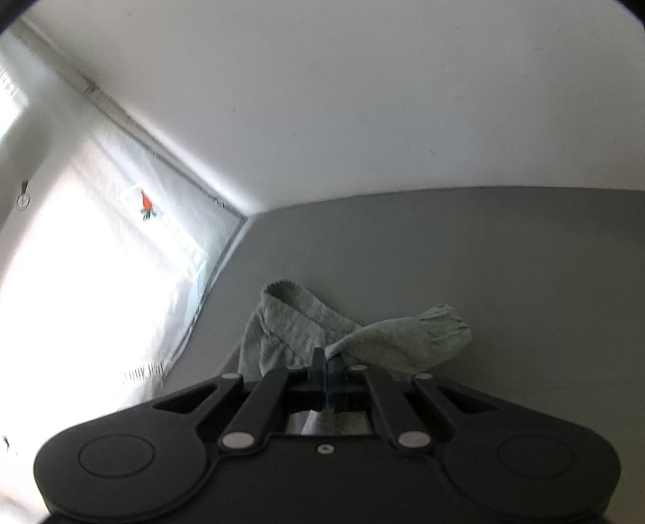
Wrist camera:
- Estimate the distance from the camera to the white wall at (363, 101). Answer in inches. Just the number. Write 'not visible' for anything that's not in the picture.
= 10.3
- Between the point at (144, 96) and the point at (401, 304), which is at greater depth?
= point at (144, 96)
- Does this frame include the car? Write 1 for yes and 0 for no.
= 0
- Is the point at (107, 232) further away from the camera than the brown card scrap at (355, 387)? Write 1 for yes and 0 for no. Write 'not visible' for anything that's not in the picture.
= not visible
